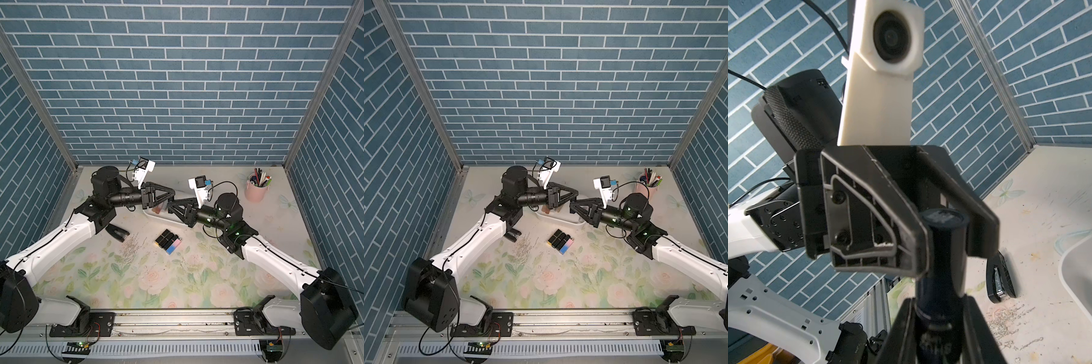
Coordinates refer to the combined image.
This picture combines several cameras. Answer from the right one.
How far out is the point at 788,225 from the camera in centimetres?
24.7

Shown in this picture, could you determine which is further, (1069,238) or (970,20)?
(970,20)

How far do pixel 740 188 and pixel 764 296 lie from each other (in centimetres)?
35.5

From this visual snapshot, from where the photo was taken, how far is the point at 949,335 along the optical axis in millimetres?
73

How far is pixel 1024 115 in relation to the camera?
27.31 inches

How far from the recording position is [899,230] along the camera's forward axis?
80mm

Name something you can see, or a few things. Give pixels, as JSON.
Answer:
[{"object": "dark lipstick", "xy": [940, 267]}]

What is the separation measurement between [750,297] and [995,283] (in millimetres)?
425

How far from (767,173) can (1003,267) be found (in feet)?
2.11

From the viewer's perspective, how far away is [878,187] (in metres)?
0.09

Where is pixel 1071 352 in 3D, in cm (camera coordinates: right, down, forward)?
(23.1, 22.8, 26.0)

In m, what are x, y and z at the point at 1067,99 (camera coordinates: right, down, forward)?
(0.432, -0.211, 0.520)

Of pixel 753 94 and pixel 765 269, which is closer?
pixel 753 94

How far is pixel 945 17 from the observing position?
62.7 centimetres

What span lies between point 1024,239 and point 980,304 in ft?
0.56

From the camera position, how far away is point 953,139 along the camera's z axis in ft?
2.30

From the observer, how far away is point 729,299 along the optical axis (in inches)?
12.92

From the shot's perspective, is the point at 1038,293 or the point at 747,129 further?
the point at 747,129
